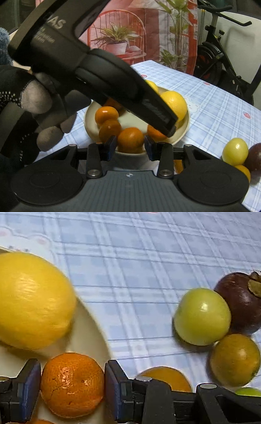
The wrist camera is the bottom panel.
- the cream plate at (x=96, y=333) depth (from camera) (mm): 189
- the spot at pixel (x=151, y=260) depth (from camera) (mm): 293
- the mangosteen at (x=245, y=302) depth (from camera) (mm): 246
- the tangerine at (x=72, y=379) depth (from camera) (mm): 136
